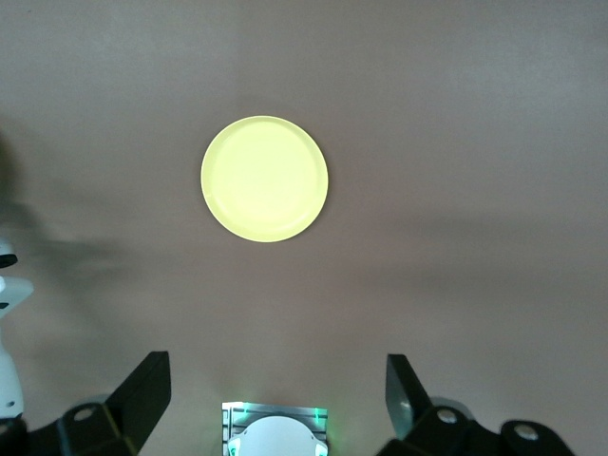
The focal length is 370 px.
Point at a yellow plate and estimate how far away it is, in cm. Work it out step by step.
Pixel: (264, 168)
Opposite edges: (201, 179), (327, 179)
Apparent size = 327 - 201 = 126 px
True size ≈ 18.4 cm
Depth = focal length · true size / apparent size = 370 · 18.4 / 126 = 54.0 cm
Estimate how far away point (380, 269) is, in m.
0.59
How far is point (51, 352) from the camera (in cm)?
64.9
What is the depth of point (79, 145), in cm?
54.1
